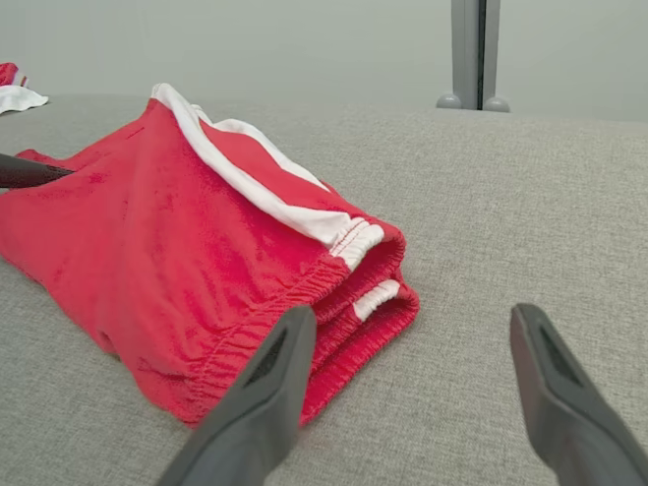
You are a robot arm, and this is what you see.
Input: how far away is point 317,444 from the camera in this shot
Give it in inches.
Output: 7.1 inches or so.
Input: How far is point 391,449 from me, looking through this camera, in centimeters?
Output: 17.1 centimeters.
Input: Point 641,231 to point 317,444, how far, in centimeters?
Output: My estimate is 19.2 centimeters.
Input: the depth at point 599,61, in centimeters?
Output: Depth: 58.1 centimeters.
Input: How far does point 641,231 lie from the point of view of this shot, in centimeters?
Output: I'd estimate 23.3 centimeters.
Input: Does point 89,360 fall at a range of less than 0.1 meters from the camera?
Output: no
